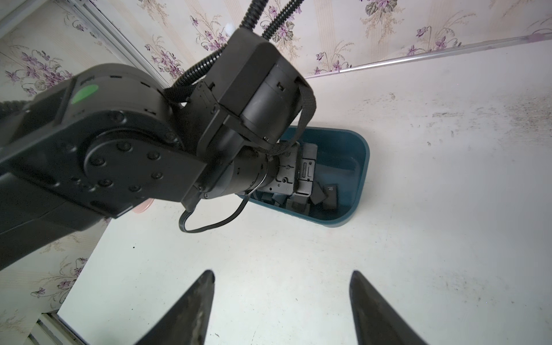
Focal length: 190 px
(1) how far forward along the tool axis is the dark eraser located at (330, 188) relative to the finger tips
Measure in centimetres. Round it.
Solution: 25 centimetres
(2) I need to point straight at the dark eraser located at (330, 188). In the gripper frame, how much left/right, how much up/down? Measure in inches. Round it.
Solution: 4 inches to the right and 4 inches down
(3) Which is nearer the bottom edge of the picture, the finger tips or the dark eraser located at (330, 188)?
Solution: the finger tips
